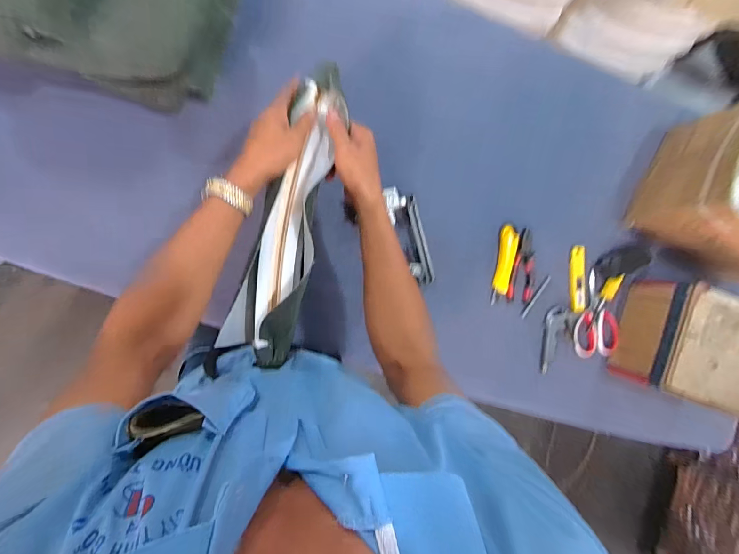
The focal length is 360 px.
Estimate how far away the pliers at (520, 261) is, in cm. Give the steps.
Edges: (525, 227), (511, 301)
Actual size across the line of sight ≈ 15.3 cm
Size in pixels = √((525 − 511)² + (301 − 227)²) = 75 px
Distance from the camera = focal length × actual size / size in pixels = 360 × 15.3 / 75 = 73.4 cm
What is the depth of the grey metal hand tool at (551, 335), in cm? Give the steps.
Edges: (557, 305), (546, 373)
Actual size across the line of sight ≈ 14.3 cm
Size in pixels = √((557 − 546)² + (373 − 305)²) = 69 px
Distance from the camera = focal length × actual size / size in pixels = 360 × 14.3 / 69 = 74.6 cm
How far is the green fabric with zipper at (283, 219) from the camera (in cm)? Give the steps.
Edges: (339, 71), (252, 350)
Actual size across the line of sight ≈ 38.7 cm
Size in pixels = √((339 − 252)² + (350 − 71)²) = 292 px
Distance from the camera = focal length × actual size / size in pixels = 360 × 38.7 / 292 = 47.7 cm
